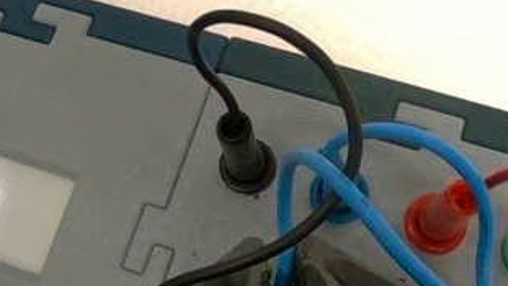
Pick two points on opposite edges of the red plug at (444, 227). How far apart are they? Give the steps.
Physical span ≈ 1.4 cm
Edge pixels: (430, 191), (453, 249)
Apparent span = √((453 − 430)² + (249 − 191)²) = 62 px
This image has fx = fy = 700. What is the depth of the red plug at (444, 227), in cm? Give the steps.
Distance = focal length × physical span / apparent span = 700 × 1.4 / 62 = 15.8 cm
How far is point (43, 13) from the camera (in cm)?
19.1
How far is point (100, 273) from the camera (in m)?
0.170
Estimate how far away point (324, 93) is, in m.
0.176
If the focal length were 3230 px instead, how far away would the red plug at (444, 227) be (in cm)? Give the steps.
Distance = focal length × physical span / apparent span = 3230 × 1.4 / 62 = 72.9 cm
